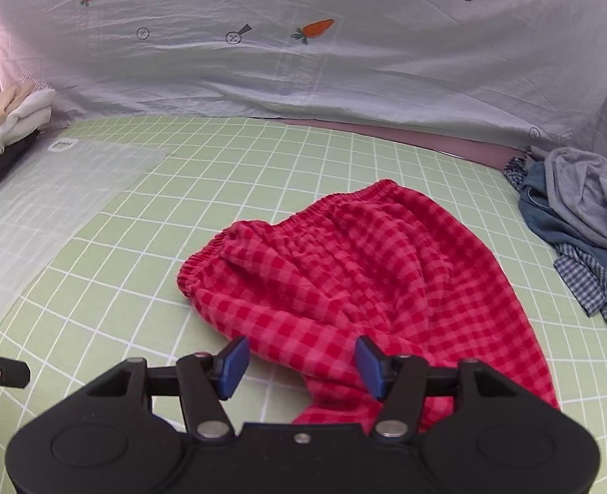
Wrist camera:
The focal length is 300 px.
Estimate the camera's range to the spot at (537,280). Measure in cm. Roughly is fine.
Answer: 29 centimetres
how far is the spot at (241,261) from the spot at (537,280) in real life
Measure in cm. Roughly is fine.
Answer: 34 centimetres
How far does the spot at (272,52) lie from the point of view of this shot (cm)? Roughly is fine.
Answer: 45 centimetres
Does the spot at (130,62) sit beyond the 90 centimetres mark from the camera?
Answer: No
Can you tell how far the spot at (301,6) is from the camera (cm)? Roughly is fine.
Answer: 38 centimetres
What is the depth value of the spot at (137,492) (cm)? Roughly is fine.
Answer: 3 centimetres
